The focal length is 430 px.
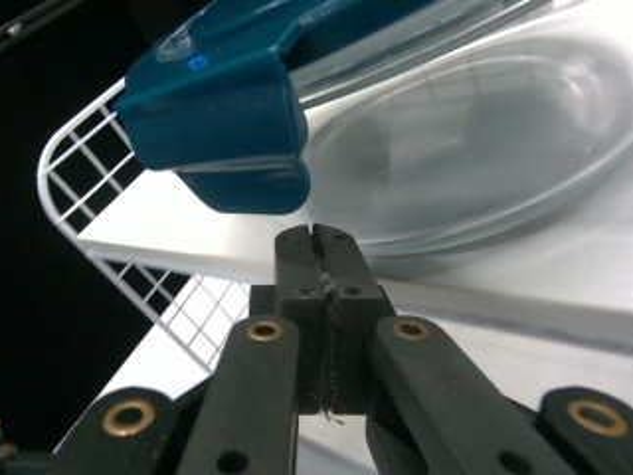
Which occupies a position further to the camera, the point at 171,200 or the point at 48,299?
the point at 48,299

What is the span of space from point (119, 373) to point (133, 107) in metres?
0.449

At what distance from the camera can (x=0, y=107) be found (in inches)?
34.82

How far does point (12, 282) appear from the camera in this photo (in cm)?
93.8

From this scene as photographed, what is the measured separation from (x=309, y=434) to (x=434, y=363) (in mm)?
268

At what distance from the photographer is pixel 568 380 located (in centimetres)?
26.1

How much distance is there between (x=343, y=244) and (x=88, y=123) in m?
1.154

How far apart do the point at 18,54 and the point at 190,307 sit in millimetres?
824

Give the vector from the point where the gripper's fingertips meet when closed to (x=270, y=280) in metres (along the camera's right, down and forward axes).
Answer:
(-0.013, 0.007, 0.027)

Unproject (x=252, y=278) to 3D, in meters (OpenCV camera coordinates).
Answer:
(-0.023, 0.014, 0.151)

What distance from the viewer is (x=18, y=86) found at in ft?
2.980

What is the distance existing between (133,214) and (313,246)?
0.503 ft

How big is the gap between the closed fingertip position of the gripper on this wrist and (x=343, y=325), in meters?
0.036

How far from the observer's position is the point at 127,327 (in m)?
1.156

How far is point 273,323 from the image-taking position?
0.073 m

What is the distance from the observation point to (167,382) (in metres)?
0.417

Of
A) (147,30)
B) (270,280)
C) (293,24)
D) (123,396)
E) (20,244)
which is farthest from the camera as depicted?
(147,30)

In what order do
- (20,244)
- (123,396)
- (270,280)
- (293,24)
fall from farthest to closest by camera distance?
(20,244), (270,280), (293,24), (123,396)

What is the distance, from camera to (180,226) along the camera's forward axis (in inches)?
7.41

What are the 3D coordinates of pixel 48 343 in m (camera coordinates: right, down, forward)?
(-0.669, 0.265, 1.010)

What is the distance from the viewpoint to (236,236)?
0.535ft

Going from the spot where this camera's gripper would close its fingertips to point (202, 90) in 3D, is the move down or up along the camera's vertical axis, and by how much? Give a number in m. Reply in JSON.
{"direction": "up", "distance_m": 0.036}

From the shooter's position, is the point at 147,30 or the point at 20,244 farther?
the point at 147,30

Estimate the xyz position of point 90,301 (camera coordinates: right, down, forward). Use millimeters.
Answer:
(-593, 169, 1071)

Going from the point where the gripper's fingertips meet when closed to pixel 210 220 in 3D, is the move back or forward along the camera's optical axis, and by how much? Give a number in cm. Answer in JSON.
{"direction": "forward", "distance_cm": 6.8}

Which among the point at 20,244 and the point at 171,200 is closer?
the point at 171,200

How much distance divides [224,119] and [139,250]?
5.17 inches
